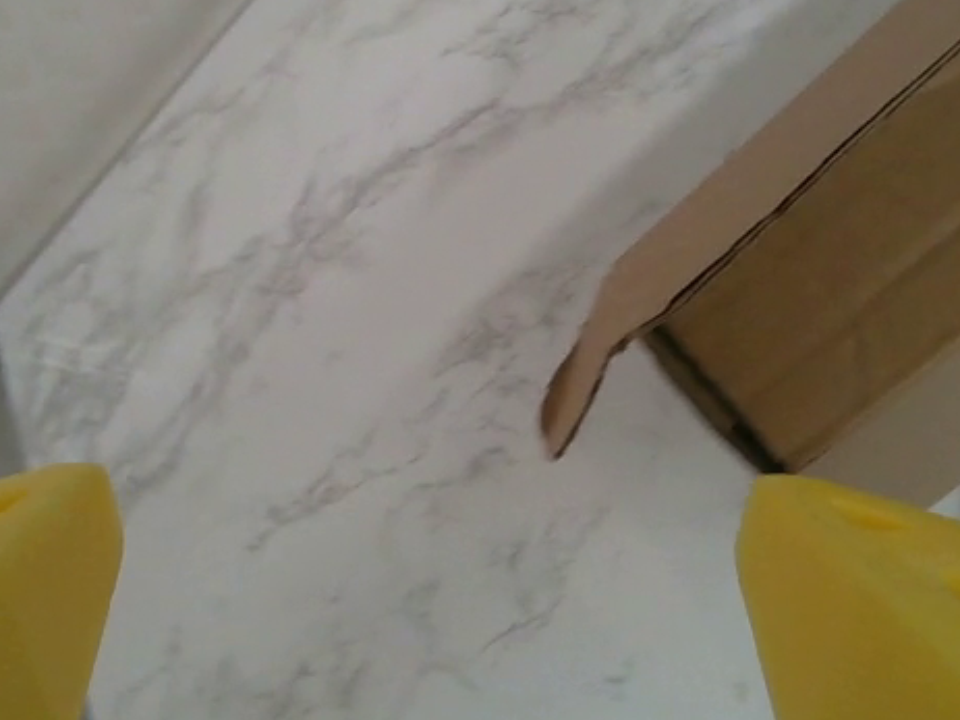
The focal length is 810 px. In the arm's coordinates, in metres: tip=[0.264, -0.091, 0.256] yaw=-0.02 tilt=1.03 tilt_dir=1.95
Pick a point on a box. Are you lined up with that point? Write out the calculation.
Box: pixel (907, 202)
Where the gripper would land if lowered vertically: (805, 573)
Error right in the picture ≈ 0.055 m
Error up in the picture ≈ 0.063 m
Picture right, in the arm's axes = (cos(yaw), sin(yaw)) = (cos(-0.02), sin(-0.02)) = (1.000, -0.020)
Picture up, in the arm's axes = (-sin(yaw), cos(yaw)) = (0.020, 1.000)
Move = error right * picture right + error up * picture up = 0.055 * (1.000, -0.020) + 0.063 * (0.020, 1.000) = (0.056, 0.062) m
Goal = tip + move = (0.264, -0.091) + (0.056, 0.062) = (0.320, -0.029) m
Distance to move = sqrt(0.056^2 + 0.062^2) = 0.084 m
Lined up (within 0.02 m)? 0.084 >= 0.02, so no
